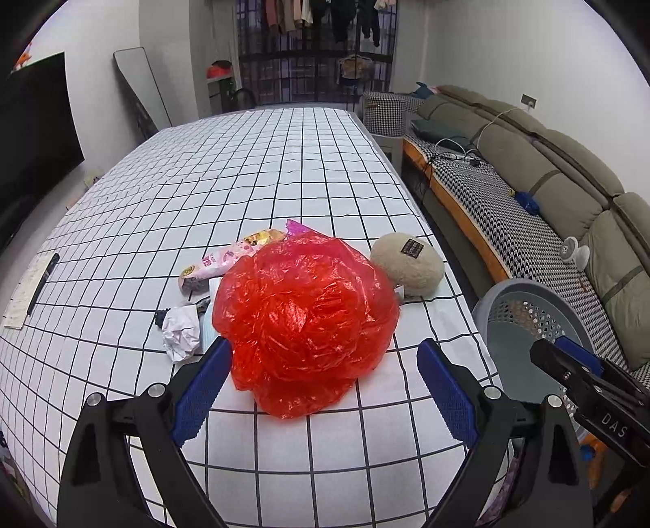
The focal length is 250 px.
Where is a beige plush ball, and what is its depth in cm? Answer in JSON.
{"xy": [408, 264], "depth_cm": 21.2}
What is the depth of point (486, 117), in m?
1.41
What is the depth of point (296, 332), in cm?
12.7
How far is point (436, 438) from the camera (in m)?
0.14
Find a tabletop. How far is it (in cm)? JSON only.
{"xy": [284, 162], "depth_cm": 43.7}
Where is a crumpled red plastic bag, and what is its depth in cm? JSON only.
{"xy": [305, 321], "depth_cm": 13.0}
